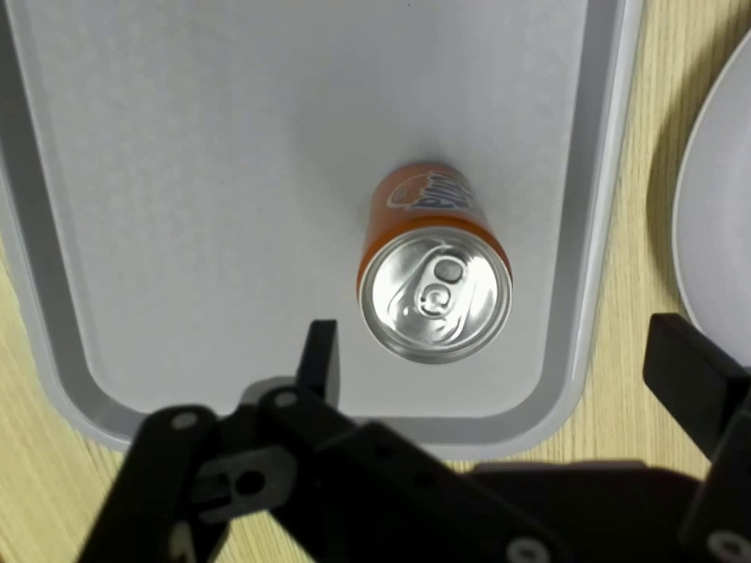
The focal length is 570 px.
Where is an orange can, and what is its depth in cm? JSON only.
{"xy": [437, 262], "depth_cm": 19.7}
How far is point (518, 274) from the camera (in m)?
0.31
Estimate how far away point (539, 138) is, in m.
0.28
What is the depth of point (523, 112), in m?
0.28
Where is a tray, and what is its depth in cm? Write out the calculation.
Position in the image: (193, 235)
Endpoints: (0, 230), (606, 230)
Apparent span = 606 - 0 = 606 px
Real span: about 30.5 cm
Distance = focal length * real span / apparent span = 570 * 30.5 / 606 = 28.7 cm
